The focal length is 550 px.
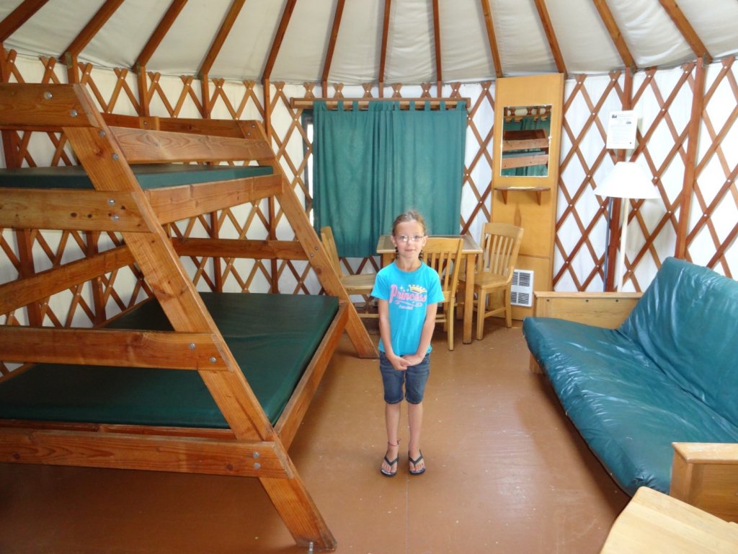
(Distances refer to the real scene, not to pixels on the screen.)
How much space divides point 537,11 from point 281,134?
78.2 inches

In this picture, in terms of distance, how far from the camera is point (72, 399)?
6.04 feet

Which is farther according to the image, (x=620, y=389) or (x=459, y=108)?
(x=459, y=108)

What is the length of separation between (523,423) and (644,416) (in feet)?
2.18

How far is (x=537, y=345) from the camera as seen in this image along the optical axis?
2.72m

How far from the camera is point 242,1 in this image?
10.7ft

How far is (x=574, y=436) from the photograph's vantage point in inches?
94.7

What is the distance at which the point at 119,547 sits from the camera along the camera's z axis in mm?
1704

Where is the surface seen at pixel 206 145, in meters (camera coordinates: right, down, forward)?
(-0.60, -0.49, 2.03)

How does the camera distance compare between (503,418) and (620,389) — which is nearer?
(620,389)

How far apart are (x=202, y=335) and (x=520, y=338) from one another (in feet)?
8.66

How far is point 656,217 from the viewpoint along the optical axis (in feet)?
11.9

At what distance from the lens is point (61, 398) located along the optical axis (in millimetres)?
1849

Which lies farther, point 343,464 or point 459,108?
point 459,108

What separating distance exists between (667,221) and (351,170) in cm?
222

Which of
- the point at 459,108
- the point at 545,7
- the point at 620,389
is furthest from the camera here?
the point at 459,108

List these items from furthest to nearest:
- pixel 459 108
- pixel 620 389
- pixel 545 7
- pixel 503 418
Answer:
pixel 459 108 → pixel 545 7 → pixel 503 418 → pixel 620 389

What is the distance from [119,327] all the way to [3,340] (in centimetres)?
96

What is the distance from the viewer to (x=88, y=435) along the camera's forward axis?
170 cm

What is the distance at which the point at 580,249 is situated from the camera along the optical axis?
13.2ft

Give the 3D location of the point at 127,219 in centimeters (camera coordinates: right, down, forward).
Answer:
(-66, -16, 150)

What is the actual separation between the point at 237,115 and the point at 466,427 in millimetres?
2837

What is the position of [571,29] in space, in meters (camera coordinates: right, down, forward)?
(1.28, -1.56, 3.46)
